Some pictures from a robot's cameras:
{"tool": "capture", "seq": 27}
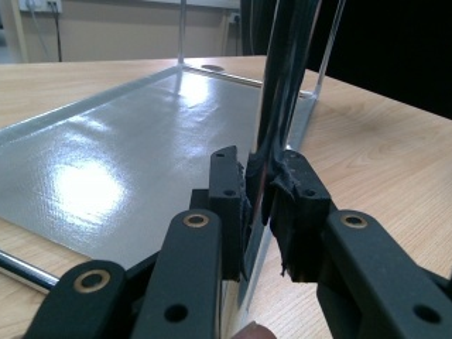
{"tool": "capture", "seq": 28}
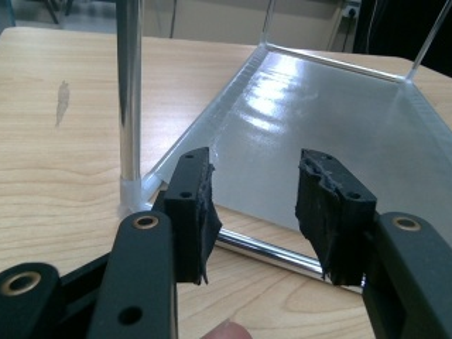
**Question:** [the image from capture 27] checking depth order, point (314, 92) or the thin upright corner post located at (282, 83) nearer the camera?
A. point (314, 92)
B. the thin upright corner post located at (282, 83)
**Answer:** B

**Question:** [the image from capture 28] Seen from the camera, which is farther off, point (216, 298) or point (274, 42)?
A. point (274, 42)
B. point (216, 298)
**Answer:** A

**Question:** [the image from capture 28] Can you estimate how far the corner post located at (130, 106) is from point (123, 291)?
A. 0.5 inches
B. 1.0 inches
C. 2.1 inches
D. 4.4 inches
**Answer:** D

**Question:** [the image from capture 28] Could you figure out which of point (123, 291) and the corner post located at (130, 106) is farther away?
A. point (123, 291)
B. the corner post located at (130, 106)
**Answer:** B

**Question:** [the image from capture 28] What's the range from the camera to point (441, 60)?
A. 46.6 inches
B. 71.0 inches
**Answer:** A

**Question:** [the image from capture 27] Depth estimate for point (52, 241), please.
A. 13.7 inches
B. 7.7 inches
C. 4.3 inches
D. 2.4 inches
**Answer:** B

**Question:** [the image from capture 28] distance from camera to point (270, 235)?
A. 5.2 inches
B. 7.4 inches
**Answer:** B

